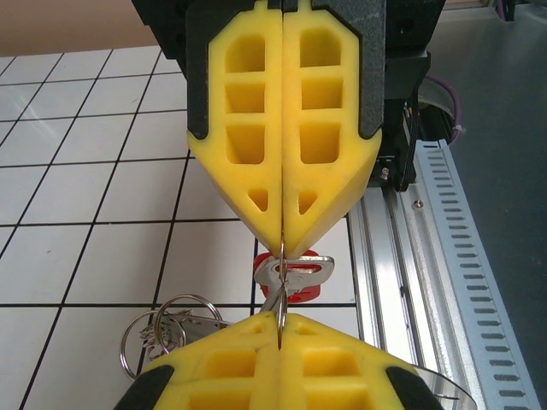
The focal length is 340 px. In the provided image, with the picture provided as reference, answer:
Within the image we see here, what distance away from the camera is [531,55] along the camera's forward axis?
0.502m

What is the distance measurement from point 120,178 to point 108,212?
5.4cm

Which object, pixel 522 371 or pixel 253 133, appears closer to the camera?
pixel 253 133

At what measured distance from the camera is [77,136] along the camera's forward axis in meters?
0.498

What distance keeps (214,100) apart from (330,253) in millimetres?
283

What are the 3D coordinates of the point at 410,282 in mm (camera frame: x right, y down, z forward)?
(134, 73, 325)

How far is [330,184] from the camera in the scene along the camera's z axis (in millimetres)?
85

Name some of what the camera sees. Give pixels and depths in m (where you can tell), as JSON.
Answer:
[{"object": "red key", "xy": [308, 294]}, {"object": "keyring", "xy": [281, 295]}, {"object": "aluminium rail", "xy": [444, 256], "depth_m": 0.336}]

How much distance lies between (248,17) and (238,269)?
28.7cm

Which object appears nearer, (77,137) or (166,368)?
(166,368)

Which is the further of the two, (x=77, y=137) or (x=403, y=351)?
(x=77, y=137)

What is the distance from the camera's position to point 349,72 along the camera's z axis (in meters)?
0.085

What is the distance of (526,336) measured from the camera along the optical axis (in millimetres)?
289

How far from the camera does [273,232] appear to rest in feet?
0.281

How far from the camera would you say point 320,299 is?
323mm

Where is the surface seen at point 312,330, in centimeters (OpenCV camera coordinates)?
(0.9, 2.9, 7.9)

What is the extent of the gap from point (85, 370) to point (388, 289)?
292 millimetres

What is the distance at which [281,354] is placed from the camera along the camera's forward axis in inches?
2.70
